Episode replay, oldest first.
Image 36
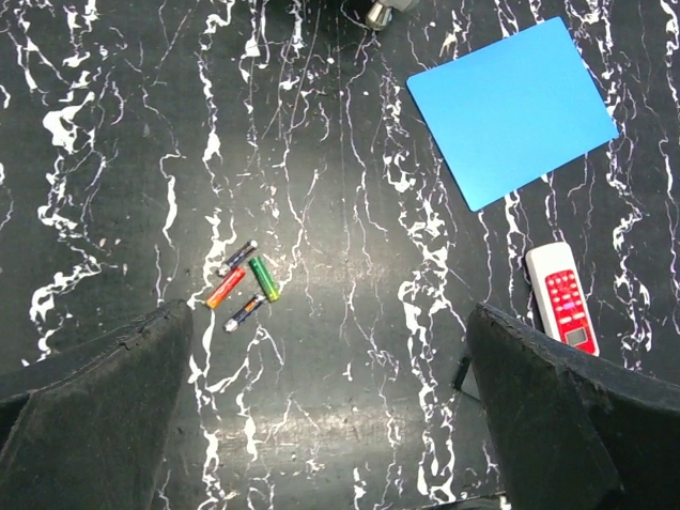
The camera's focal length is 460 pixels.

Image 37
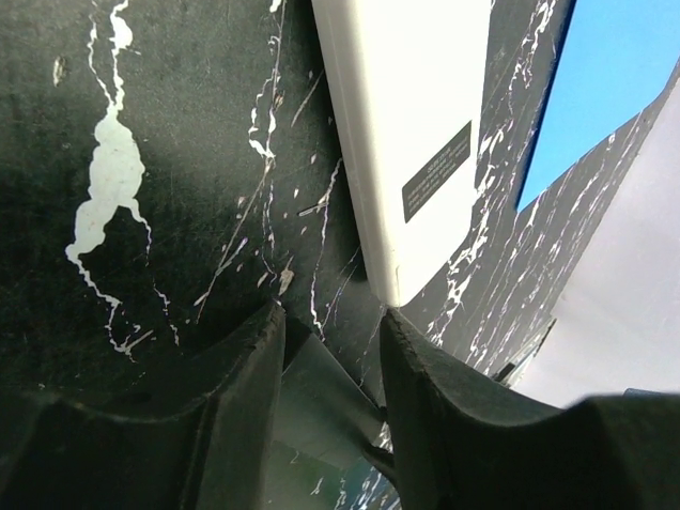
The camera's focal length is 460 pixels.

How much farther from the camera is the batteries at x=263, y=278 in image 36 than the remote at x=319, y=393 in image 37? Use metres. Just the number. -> 0.219
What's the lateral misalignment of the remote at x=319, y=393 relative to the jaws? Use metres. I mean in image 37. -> left: 0.005
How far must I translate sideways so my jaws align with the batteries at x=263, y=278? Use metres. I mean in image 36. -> left: 0.062
